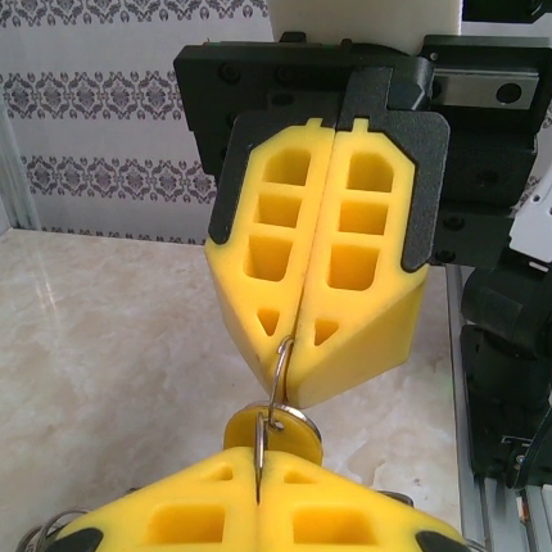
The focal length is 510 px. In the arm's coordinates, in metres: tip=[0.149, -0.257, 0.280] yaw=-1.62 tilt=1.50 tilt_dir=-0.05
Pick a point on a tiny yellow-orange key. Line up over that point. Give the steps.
Tiny yellow-orange key: pixel (283, 429)
Spot straight below the gripper: below the image
Offset right in the image ~ 0.005 m
Offset up in the image ~ 0.011 m
Image right, in the arm's axes = (cos(yaw), sin(yaw)) = (cos(-1.62), sin(-1.62)) = (-0.049, -0.999)
Image up, in the arm's axes = (-sin(yaw), cos(yaw)) = (0.999, -0.049)
Move = offset right * image right + offset up * image up = 0.005 * (-0.049, -0.999) + 0.011 * (0.999, -0.049) = (0.011, -0.006) m
New position = tip + move = (0.149, -0.257) + (0.011, -0.006) = (0.160, -0.263) m
Distance to move = sqrt(0.011**2 + (-0.006)**2) = 0.013 m
Lined up before moving (within 0.02 m)? 0.013 < 0.02, so yes
